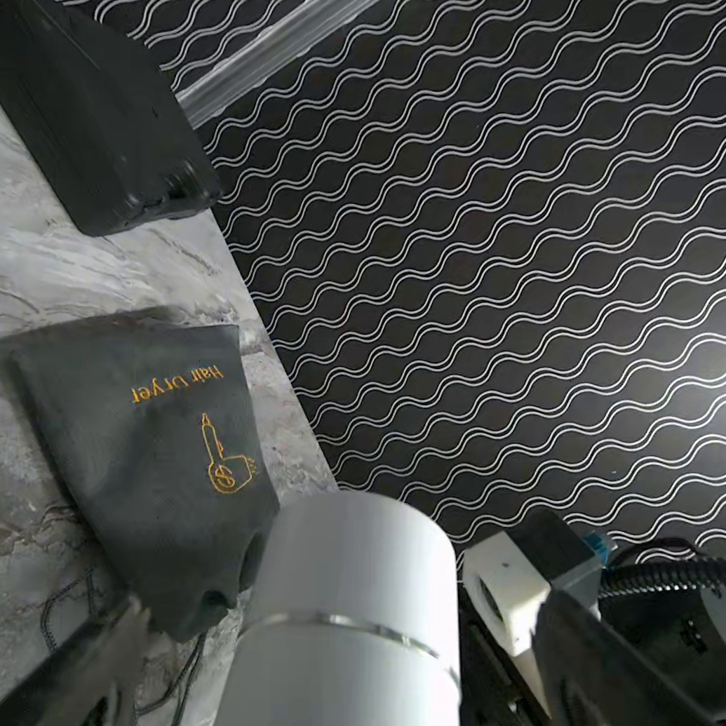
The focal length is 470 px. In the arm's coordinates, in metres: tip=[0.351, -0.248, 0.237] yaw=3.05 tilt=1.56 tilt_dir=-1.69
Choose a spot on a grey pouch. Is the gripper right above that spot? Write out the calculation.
Grey pouch: pixel (154, 452)
Where the gripper would land: left of the picture
Error right in the picture ≈ 0.044 m
Error up in the picture ≈ 0.203 m
Picture right, in the arm's axes = (cos(yaw), sin(yaw)) = (cos(3.05), sin(3.05)) = (-0.996, 0.091)
Picture up, in the arm's axes = (-sin(yaw), cos(yaw)) = (-0.091, -0.996)
Move = error right × picture right + error up × picture up = 0.044 × (-0.996, 0.091) + 0.203 × (-0.091, -0.996) = (-0.062, -0.198) m
Target = tip + move = (0.351, -0.248) + (-0.062, -0.198) = (0.289, -0.446) m
Distance to move = √((-0.062)² + (-0.198)²) = 0.207 m
Lined up (within 0.02 m)? 0.207 ≥ 0.02, so no
